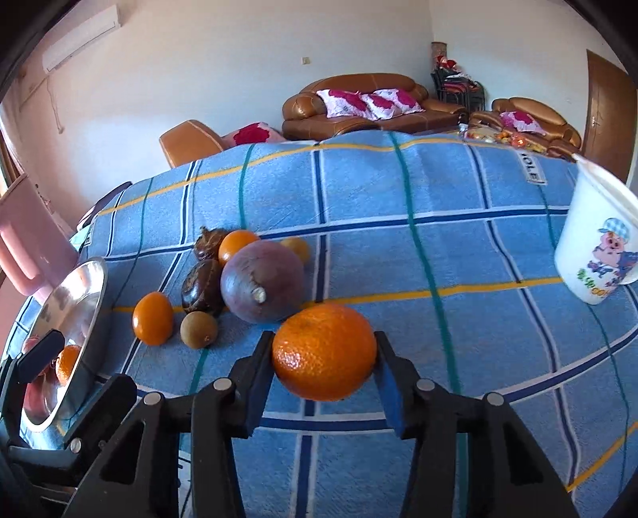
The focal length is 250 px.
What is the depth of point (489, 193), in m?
0.18
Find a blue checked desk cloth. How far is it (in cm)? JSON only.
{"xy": [526, 340], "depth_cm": 11.3}
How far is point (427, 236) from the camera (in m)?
0.19
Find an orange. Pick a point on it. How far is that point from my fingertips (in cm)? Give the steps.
Where the fingertips would meet: at (324, 341), depth ≈ 12.9 cm
Orange: at (324, 349), depth ≈ 9.0 cm
Forward = object depth - fingertip depth = 9.0 - 12.9 = -3.9 cm
Right of the fingertips ≈ 0.0 cm
Down from the fingertips ≈ -0.8 cm
Total distance = √(forward² + right² + down²) = √((-3.9)² + 0.0² + (-0.8)²) = 4.0 cm
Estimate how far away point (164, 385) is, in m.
0.13
